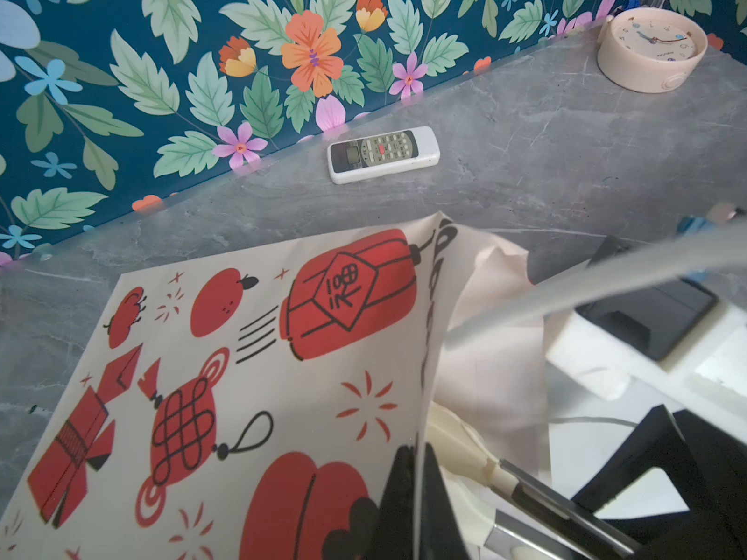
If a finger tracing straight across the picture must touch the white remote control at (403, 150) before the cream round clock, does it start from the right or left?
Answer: left
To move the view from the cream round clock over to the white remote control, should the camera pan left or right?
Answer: left
